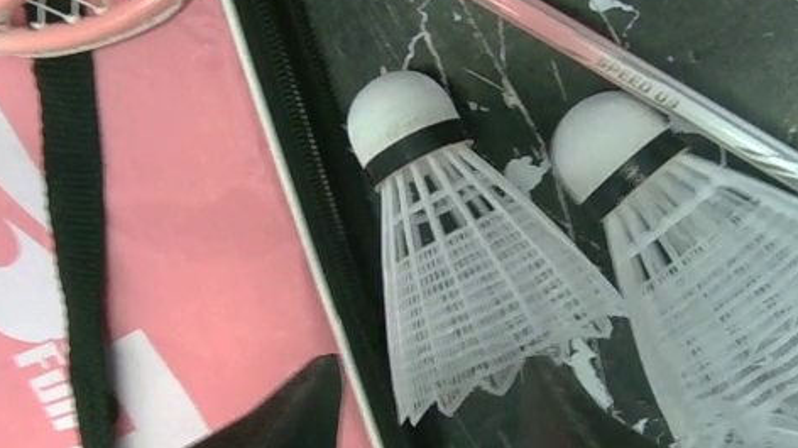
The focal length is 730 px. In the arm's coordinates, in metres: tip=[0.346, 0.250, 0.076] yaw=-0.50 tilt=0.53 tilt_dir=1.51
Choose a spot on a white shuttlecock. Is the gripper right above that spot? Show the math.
White shuttlecock: at (465, 264)
Going straight down, the gripper lands at: (482, 277)
Offset right in the image ≈ -0.006 m
Offset up in the image ≈ 0.004 m
Image right, in the arm's axes = (cos(yaw), sin(yaw)) = (cos(-0.50), sin(-0.50)) = (0.878, -0.479)
Image up, in the arm's axes = (-sin(yaw), cos(yaw)) = (0.479, 0.878)
Move = offset right * image right + offset up * image up = -0.006 * (0.878, -0.479) + 0.004 * (0.479, 0.878) = (-0.003, 0.006) m
New position = tip + move = (0.346, 0.250) + (-0.003, 0.006) = (0.343, 0.256) m
Length of the move = sqrt((-0.003)^2 + 0.006^2) = 0.007 m
Lined up (within 0.02 m)? 0.007 < 0.02, so yes
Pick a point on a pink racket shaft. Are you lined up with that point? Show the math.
Pink racket shaft: at (734, 136)
Going straight down, the gripper lands at: (482, 277)
Offset right in the image ≈ 0.057 m
Offset up in the image ≈ 0.045 m
Image right, in the arm's axes = (cos(yaw), sin(yaw)) = (cos(-0.50), sin(-0.50)) = (0.878, -0.479)
Image up, in the arm's axes = (-sin(yaw), cos(yaw)) = (0.479, 0.878)
Move = offset right * image right + offset up * image up = 0.057 * (0.878, -0.479) + 0.045 * (0.479, 0.878) = (0.072, 0.012) m
New position = tip + move = (0.346, 0.250) + (0.072, 0.012) = (0.418, 0.262) m
Length of the move = sqrt(0.072^2 + 0.012^2) = 0.073 m
Lined up (within 0.02 m)? 0.073 >= 0.02, so no
